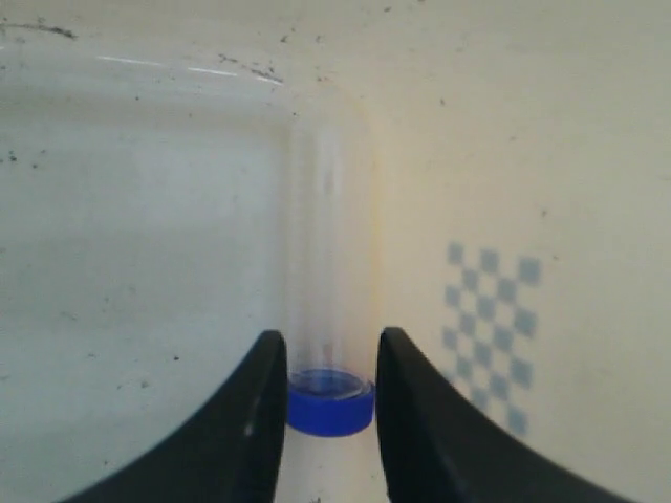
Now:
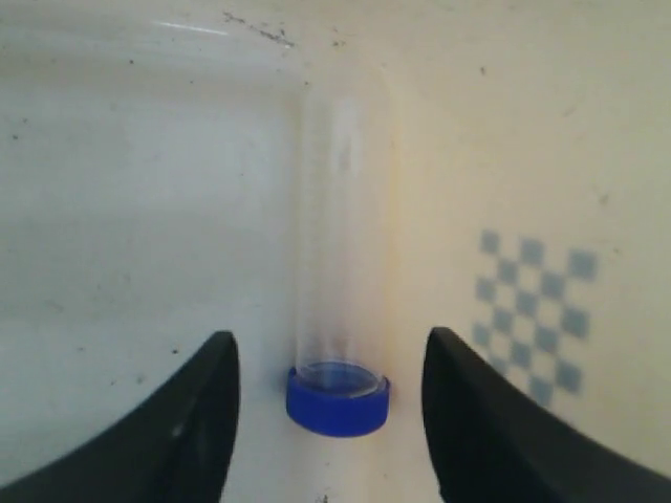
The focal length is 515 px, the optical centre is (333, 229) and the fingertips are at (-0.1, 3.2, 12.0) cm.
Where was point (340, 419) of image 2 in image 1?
[329, 420]
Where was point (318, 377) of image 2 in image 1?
[309, 383]
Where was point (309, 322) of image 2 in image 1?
[299, 331]
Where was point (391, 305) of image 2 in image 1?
[375, 314]
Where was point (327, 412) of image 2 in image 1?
[318, 414]
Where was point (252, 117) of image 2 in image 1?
[244, 146]
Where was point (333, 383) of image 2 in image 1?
[323, 387]
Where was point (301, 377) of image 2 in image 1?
[292, 383]
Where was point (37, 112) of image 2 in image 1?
[53, 143]
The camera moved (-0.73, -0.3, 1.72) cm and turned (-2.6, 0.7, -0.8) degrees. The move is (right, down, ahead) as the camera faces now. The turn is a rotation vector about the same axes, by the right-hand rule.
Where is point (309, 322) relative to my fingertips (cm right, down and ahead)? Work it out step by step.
Same point in image 1: (299, 331)
Lens distortion: small
With the camera's turn undone = (299, 331) rotated by (2.6, -0.7, 0.8) degrees = (292, 306)
Disparity in x = 292 − 309 = -17 px
Pixels from centre = 292 − 333 = -41 px
Depth = (focal length × move right − pixels from centre × move ahead) / disparity = (515 × (-0.73) − (-41) × 1.72) / (-17) = (-375.95 − (-70.52)) / (-17) = -305.43 / (-17) = 18.0 cm
Right of the camera = (x − centre x) × depth / focal length = (309 − 333) × 18.0 / 515 = -0.8 cm
Down from the camera = (y − centre y) × depth / focal length = (322 − 229) × 18.0 / 515 = 3.3 cm
Offset = (right, down, depth) − fingertips = (-0.8, 3.3, 18.0) − (-0.1, 3.2, 12.0) = (-0.7, 0.1, 6.0) cm
Between the fingers? no
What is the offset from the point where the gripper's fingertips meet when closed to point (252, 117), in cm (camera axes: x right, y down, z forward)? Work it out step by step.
Same point in image 1: (244, 146)
Lens distortion: small, but there's too little parallax to triangulate reliably
Depth ≈ 16.6 cm
Right of the camera = (x − centre x) × depth / focal length = (252 − 333) × 16.6 / 515 = -2.6 cm
Down from the camera = (y − centre y) × depth / focal length = (117 − 229) × 16.6 / 515 = -3.6 cm
Offset = (right, down, depth) − fingertips = (-2.6, -3.6, 16.6) − (-0.1, 3.2, 12.0) = (-2.5, -6.8, 4.6) cm
Between the fingers? no
